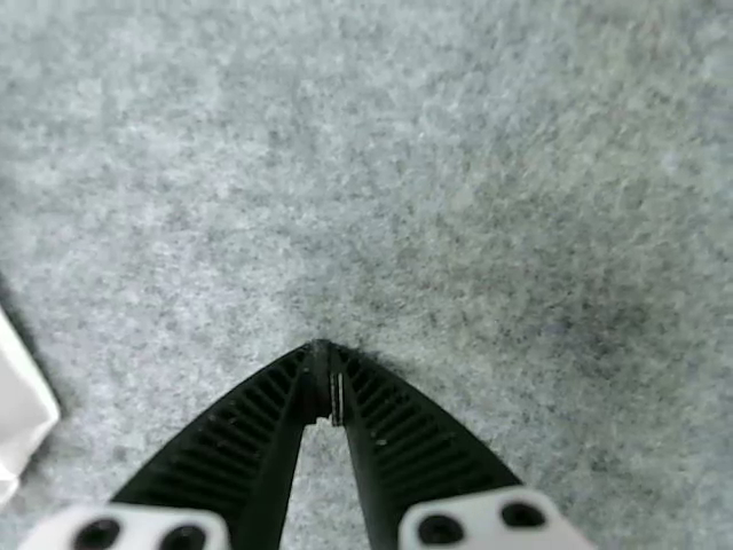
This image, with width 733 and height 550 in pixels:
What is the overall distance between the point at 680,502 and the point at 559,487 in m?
0.03

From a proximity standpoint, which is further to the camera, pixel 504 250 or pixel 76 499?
pixel 76 499

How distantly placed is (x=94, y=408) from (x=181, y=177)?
5.9 cm

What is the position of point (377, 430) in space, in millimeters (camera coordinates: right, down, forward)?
(4, 29, 93)

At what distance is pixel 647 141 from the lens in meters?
0.10

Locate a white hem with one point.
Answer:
(17,423)

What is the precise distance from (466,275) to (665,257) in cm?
4.0

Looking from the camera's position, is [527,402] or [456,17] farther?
[527,402]

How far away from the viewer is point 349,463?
0.12 metres

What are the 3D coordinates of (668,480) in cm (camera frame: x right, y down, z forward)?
(7.5, 5.0, 12.3)

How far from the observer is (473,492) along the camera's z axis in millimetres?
80

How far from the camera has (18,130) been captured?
0.10 meters

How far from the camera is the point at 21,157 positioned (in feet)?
0.34

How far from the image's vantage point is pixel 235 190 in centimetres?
10.4

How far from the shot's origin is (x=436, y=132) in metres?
0.10

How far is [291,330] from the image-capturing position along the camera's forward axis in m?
0.11

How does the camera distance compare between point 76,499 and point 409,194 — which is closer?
point 409,194

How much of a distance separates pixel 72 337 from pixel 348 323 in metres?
0.06
